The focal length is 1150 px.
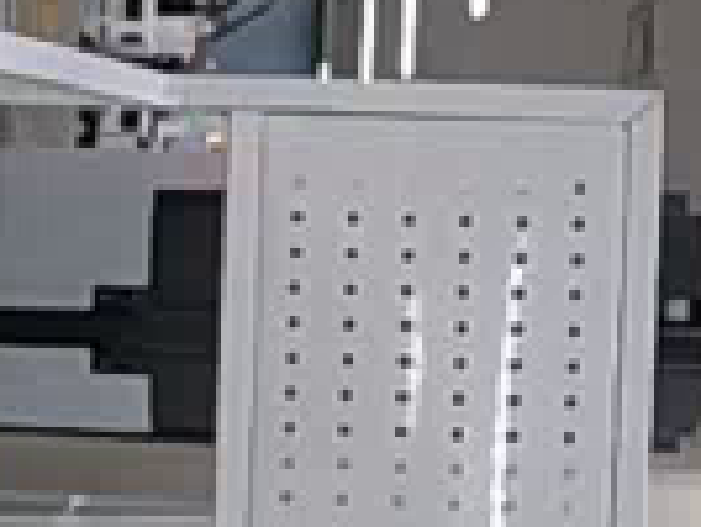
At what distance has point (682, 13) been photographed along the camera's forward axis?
379.4 centimetres

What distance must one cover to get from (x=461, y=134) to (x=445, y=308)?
7.9 cm

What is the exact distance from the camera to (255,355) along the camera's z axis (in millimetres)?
534

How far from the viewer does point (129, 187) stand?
214.0cm

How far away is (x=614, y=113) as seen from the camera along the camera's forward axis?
21.93 inches

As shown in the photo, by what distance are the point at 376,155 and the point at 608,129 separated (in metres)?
0.105

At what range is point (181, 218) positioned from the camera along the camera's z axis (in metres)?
1.519

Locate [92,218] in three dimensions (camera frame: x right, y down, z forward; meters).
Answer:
(-0.486, -0.085, 2.110)

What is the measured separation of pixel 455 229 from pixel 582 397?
9.8cm

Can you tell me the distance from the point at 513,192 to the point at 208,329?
0.929 m

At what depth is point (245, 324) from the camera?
53.2 cm

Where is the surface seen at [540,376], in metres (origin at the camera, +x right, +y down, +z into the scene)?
(0.082, 0.052, 0.554)

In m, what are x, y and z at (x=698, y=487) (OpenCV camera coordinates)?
(0.618, 0.415, 2.302)

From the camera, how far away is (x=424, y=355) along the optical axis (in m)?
0.543

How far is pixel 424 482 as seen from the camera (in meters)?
0.546

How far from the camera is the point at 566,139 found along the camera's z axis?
0.551 metres

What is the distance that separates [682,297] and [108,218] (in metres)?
1.030
